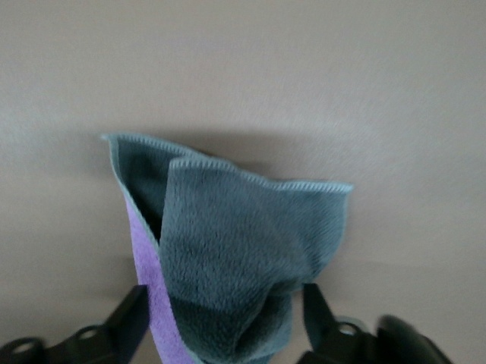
How would you describe where the towel at (228, 239) is, relative to the fingers, on all three gripper axes? Report lengths in cm. Answer in JSON. Count left and up and forward as positive.
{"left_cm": -0.3, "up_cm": 3.6, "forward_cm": -2.1}
